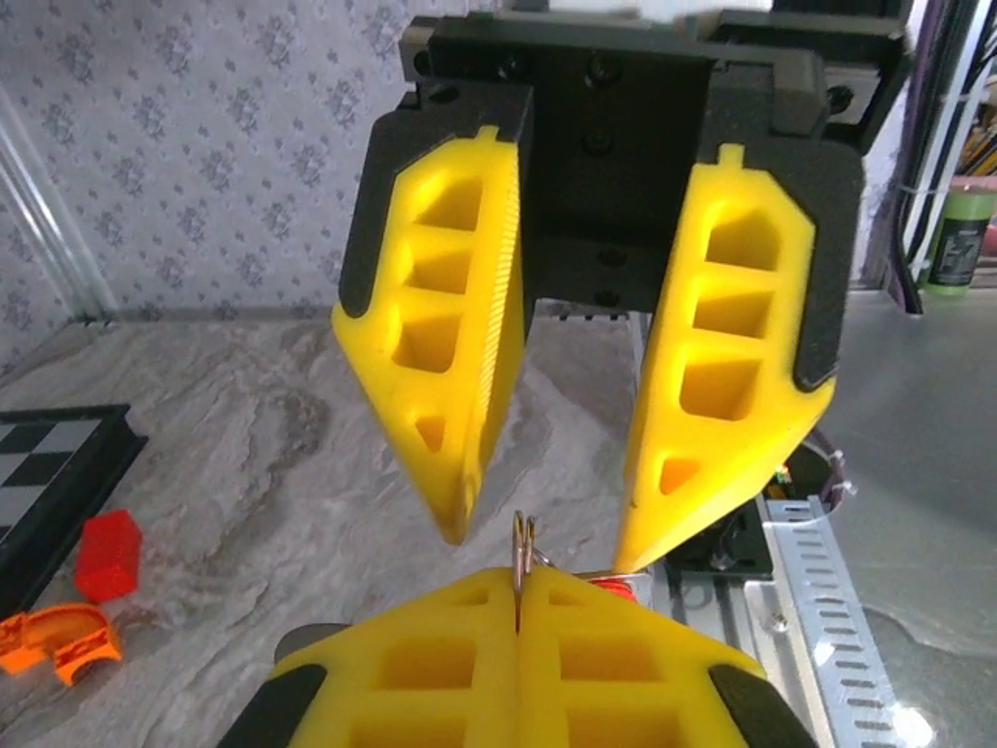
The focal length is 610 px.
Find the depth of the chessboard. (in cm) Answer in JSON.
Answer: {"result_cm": 50.1}
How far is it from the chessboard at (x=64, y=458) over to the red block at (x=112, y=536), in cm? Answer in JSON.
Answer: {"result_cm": 10.8}
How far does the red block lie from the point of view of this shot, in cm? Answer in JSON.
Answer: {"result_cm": 44.4}
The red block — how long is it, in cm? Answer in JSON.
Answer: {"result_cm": 6.4}
